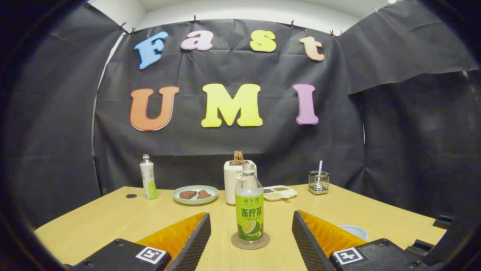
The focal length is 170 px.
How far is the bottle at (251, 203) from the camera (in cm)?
35.3
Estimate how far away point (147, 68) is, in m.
0.745
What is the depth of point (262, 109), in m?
0.892
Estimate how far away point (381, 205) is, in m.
0.427
